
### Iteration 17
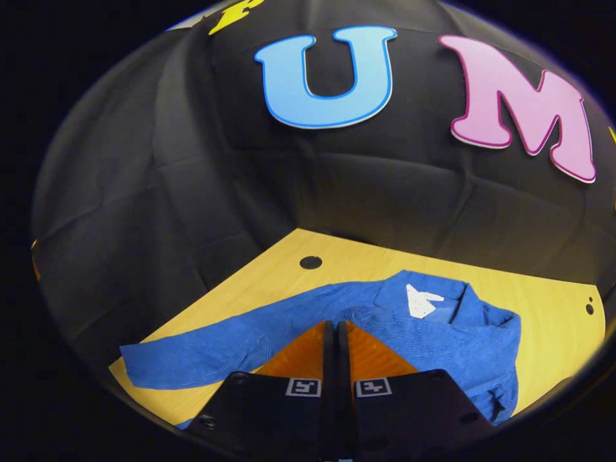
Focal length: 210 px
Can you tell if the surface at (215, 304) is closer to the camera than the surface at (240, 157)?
Yes
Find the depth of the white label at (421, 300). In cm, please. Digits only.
32.7
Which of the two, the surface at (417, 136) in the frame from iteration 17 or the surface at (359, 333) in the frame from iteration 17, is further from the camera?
surface at (417, 136) in the frame from iteration 17
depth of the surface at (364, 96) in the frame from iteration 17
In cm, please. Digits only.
29.5

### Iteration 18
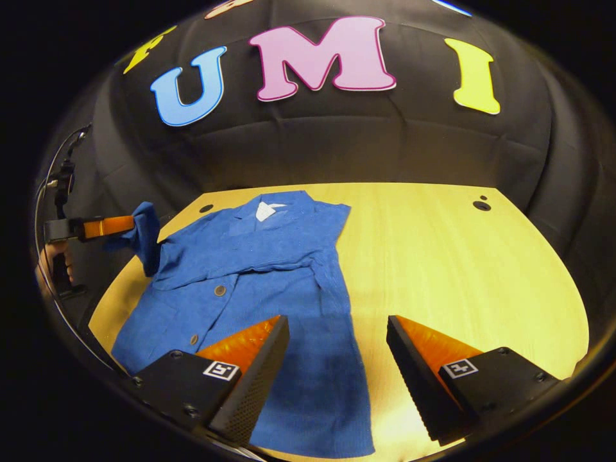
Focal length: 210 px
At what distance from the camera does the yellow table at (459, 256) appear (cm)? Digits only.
29.0
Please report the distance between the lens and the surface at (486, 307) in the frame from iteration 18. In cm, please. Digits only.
19.5
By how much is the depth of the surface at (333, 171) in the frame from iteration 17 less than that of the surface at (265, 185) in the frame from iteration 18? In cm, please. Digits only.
25.8

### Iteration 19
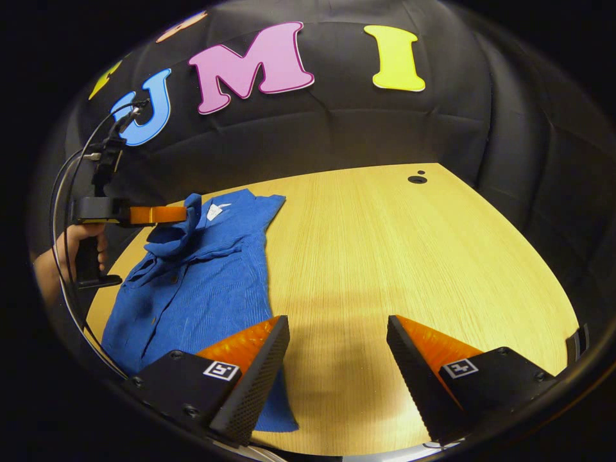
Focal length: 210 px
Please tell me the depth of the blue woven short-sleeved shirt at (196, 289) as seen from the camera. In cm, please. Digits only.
31.3
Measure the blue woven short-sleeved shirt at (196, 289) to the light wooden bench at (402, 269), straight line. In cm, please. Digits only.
34.1
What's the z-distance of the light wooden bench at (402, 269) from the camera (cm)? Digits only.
27.2
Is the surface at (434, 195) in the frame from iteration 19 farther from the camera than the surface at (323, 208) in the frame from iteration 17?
No

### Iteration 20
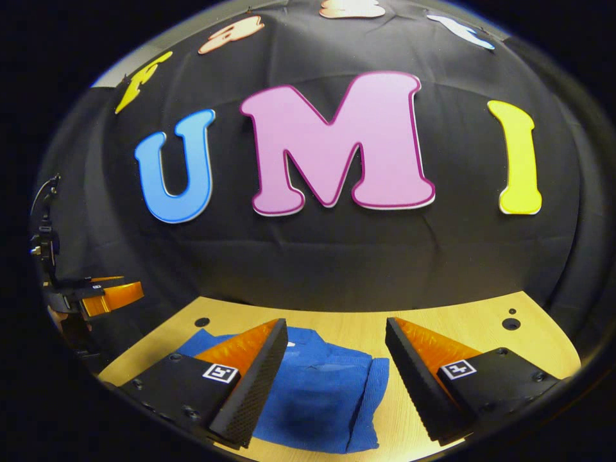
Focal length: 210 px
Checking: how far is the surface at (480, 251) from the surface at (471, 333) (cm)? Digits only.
21.7
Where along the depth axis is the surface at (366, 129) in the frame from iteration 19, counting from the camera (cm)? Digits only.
51.7
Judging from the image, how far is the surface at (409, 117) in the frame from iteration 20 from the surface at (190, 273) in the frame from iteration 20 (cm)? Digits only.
76.5
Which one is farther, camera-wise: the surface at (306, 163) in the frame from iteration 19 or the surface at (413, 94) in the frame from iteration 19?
surface at (306, 163) in the frame from iteration 19
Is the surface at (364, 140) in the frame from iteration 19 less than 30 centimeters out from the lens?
No
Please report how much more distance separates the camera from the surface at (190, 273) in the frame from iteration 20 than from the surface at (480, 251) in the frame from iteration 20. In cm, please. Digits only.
27.4
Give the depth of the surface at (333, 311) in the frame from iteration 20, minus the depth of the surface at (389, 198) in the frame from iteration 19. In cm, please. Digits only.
7.4
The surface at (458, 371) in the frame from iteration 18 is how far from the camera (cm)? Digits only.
4.8
